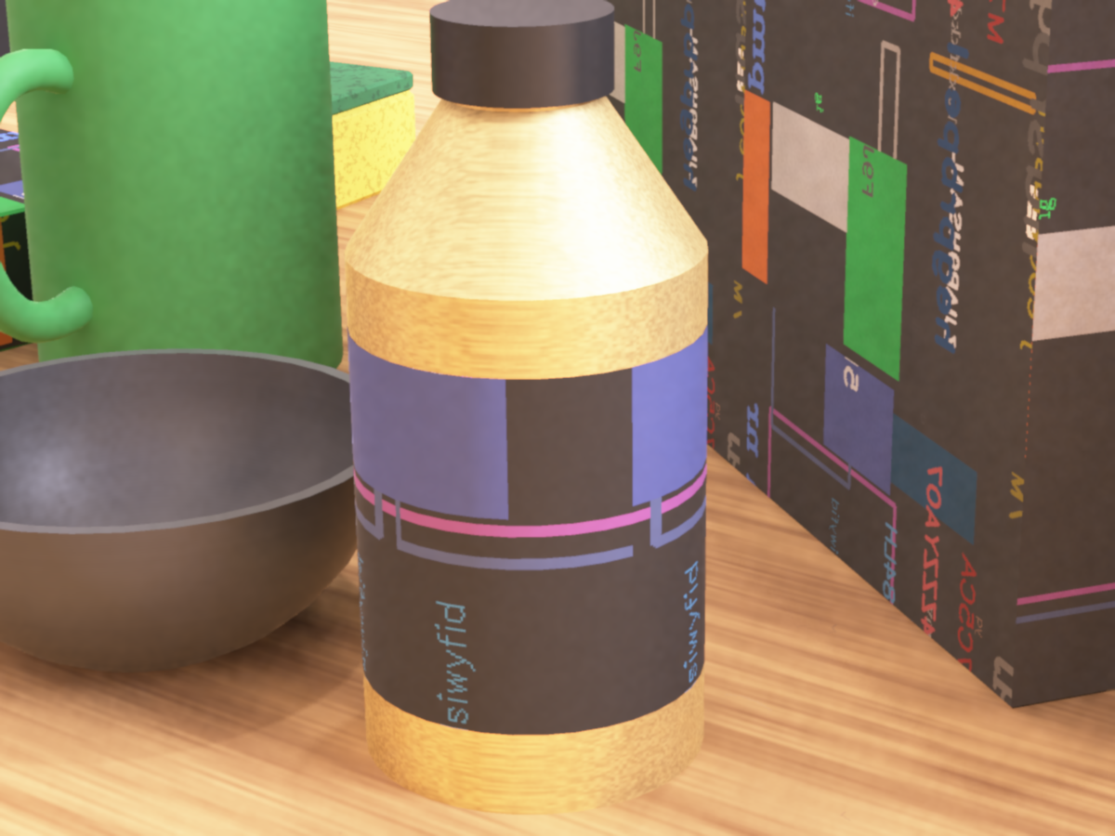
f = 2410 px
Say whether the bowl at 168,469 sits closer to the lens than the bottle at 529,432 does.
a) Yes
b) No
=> b
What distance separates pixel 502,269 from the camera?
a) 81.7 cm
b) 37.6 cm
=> b
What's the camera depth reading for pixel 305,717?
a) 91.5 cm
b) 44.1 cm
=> b
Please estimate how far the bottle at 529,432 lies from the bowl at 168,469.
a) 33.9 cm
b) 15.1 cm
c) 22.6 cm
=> b
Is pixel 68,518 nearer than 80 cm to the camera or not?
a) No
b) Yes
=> b
